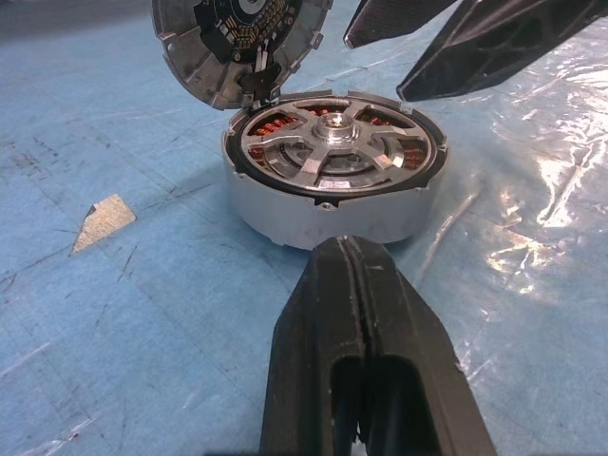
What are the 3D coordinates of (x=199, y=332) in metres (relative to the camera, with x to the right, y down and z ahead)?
(-0.036, 0.036, 0.126)

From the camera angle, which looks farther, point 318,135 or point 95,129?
point 95,129

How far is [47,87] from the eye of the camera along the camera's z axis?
0.888 ft

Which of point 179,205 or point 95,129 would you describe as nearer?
point 179,205

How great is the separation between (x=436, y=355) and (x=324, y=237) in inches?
3.05

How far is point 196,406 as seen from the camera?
0.11m

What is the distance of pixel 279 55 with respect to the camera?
17.5 centimetres

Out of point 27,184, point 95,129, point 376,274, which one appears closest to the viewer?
point 376,274

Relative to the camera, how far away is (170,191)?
18.3 centimetres

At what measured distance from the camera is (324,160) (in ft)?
0.48

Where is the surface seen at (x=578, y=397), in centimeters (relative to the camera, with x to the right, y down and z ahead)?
(8.3, 5.2, 11.2)

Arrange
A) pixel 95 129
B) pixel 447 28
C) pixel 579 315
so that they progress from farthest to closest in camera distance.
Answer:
pixel 95 129 → pixel 579 315 → pixel 447 28

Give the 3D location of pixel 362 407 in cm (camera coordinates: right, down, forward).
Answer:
(1.0, 3.1, 6.5)

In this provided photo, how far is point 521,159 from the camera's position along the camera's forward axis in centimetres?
20.7

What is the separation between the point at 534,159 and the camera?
207mm

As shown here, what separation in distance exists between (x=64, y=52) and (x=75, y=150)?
18.0 centimetres

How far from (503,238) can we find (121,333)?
0.16 meters

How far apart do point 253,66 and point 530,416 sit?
0.17 meters

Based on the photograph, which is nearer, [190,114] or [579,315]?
[579,315]

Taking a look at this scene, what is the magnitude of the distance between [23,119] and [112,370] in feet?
0.67

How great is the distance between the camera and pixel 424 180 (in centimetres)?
13.8

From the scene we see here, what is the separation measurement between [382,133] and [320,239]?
0.06 meters

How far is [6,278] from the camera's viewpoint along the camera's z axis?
142 mm
